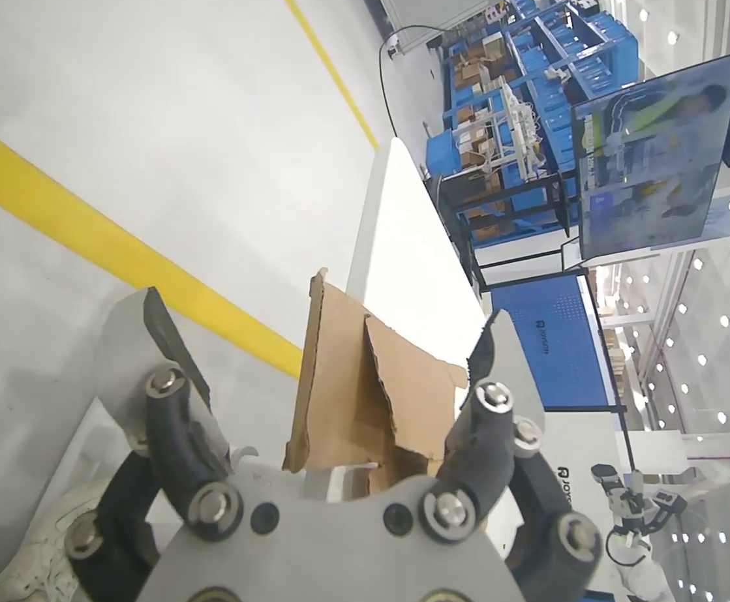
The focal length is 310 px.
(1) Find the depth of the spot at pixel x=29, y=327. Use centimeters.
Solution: 43.3
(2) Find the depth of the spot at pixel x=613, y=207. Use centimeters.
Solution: 226.7
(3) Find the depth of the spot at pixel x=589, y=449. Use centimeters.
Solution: 278.8
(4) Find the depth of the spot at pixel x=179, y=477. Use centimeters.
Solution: 6.4
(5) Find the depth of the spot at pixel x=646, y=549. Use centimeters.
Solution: 64.2
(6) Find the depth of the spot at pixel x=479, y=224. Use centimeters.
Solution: 293.9
